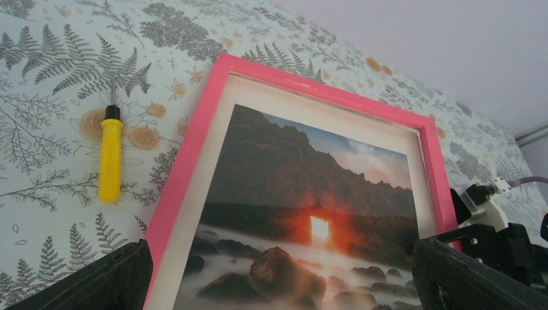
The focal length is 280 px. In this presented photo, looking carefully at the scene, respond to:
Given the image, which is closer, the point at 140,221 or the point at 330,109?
the point at 140,221

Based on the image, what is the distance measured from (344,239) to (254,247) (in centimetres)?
11.3

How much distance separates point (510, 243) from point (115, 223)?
1.246 feet

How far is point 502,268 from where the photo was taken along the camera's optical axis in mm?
281

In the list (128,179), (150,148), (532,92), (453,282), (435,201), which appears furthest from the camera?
(532,92)

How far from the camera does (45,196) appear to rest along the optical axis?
232 mm

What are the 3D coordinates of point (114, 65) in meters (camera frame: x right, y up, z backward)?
(-0.186, 0.102, -0.319)

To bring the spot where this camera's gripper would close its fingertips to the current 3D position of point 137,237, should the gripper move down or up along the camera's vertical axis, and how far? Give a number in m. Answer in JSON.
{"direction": "down", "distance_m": 0.040}

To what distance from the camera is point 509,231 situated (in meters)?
0.283

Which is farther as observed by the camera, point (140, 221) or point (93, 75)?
point (93, 75)

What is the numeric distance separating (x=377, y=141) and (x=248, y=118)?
198 millimetres

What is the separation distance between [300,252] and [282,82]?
23.0 cm

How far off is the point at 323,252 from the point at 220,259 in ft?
0.382

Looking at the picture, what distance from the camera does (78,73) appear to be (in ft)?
0.968

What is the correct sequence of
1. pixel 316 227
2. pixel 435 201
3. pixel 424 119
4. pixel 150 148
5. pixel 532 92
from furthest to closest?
pixel 532 92, pixel 424 119, pixel 435 201, pixel 316 227, pixel 150 148

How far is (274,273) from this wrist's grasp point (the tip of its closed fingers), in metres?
0.204

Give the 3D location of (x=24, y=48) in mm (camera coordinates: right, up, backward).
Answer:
(-256, 108, -283)

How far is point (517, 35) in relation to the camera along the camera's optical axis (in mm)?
548

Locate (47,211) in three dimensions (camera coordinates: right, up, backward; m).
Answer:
(-0.187, -0.047, -0.228)

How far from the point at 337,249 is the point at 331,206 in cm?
5.1

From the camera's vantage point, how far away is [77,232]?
0.754 ft

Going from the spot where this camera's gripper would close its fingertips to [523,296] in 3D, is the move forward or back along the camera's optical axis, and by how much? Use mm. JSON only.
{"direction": "back", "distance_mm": 40}

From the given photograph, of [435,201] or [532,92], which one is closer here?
[435,201]

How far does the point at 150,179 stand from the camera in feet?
0.909

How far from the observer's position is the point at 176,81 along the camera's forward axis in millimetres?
347

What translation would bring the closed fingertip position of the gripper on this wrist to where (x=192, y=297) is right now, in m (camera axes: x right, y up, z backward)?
(-0.074, -0.090, -0.146)

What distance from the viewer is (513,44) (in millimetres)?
563
